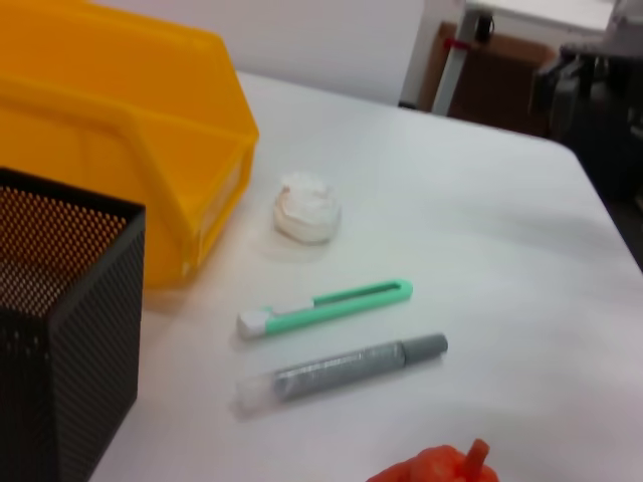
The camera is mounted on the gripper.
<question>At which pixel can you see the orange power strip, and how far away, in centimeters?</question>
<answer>I can't tell, because I don't see any orange power strip.</answer>
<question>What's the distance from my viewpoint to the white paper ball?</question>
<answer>44.2 cm</answer>
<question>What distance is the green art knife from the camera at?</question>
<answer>37.6 cm</answer>
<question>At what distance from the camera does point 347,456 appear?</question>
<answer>29.9 cm</answer>
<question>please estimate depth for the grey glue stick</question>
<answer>32.9 cm</answer>
